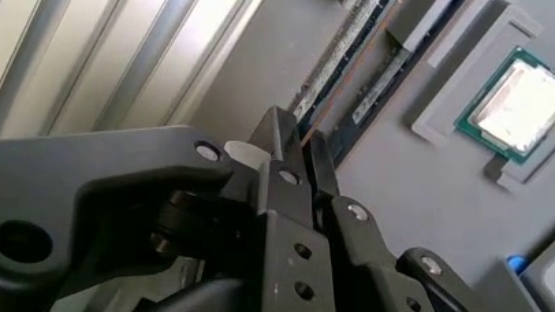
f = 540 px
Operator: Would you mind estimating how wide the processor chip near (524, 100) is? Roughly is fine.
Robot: 4 cm
